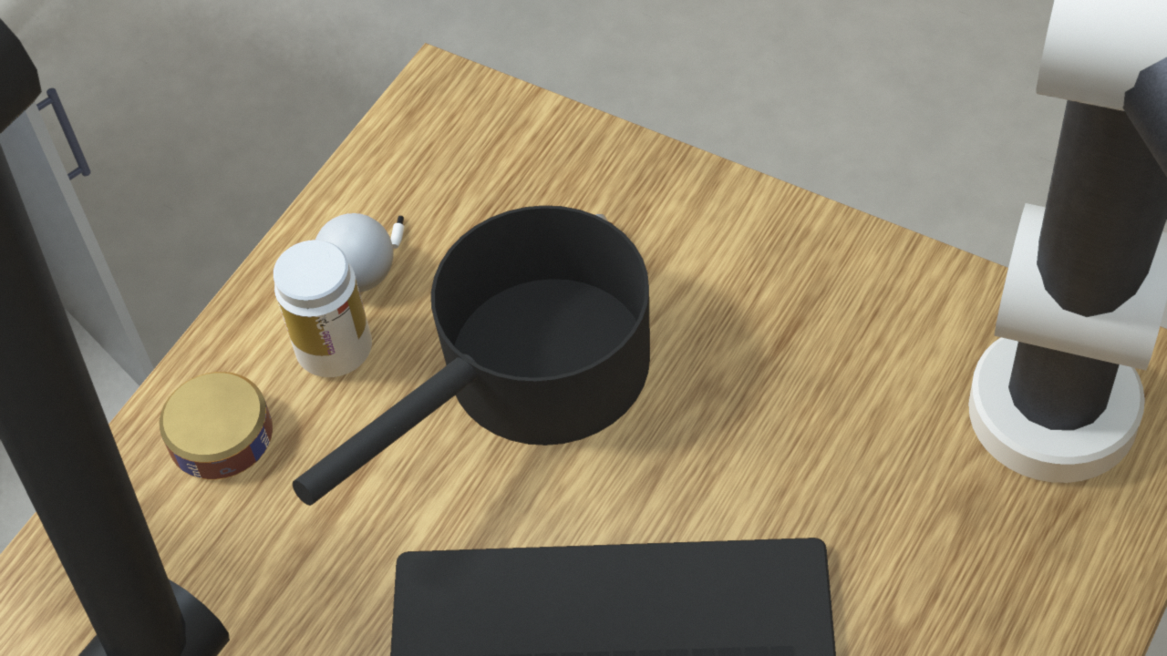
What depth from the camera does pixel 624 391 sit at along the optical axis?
1.463 meters

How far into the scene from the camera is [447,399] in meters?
1.402

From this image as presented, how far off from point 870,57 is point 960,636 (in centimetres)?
160.5

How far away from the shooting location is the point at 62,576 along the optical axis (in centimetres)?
143.6

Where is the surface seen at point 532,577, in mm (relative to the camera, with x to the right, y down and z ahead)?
(-38, 186, 1396)

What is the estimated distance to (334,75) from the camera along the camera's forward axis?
9.436 feet

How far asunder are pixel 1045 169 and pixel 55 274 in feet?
4.577

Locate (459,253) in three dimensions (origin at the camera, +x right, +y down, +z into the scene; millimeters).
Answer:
(-99, -59, 1489)

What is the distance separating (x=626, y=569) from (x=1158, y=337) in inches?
18.68

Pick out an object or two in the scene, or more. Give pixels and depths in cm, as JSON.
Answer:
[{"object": "jar", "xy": [322, 308], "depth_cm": 145.2}, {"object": "ball", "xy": [361, 247], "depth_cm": 152.9}]

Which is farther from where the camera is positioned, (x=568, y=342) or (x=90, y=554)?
(x=568, y=342)

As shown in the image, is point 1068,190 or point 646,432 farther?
point 646,432

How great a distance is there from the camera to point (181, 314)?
8.611ft

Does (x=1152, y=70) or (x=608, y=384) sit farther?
(x=608, y=384)

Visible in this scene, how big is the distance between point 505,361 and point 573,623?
249 mm

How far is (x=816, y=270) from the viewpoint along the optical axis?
1.561 m

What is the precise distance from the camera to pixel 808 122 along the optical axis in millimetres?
2758

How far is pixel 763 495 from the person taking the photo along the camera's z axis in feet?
4.719
